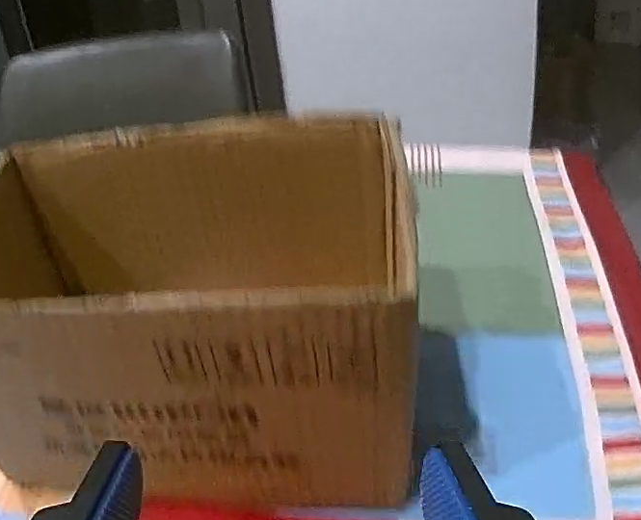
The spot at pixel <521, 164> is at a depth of 556 millimetres.
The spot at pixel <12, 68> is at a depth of 708 millimetres.
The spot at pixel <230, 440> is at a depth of 250 millimetres.
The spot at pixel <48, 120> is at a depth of 709 millimetres.
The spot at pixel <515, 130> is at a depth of 1370 millimetres.
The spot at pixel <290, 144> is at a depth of 318 millimetres.
